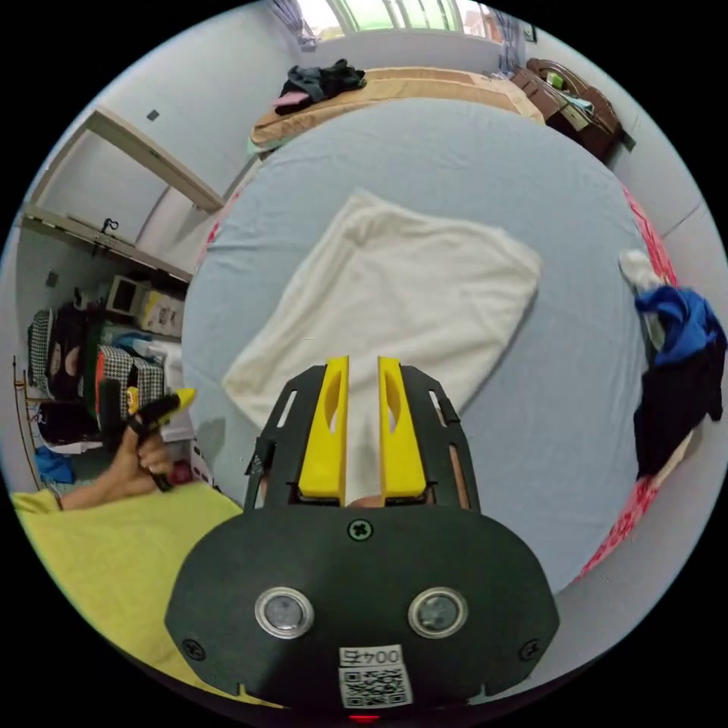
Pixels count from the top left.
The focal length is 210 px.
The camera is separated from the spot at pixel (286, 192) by 16.1 in.
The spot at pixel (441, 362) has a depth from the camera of 12.1 in.
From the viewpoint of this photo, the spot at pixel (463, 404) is 11.5 in away.
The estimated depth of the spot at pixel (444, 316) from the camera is 12.2 in.
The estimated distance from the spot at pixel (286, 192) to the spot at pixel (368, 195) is 9.0 in.
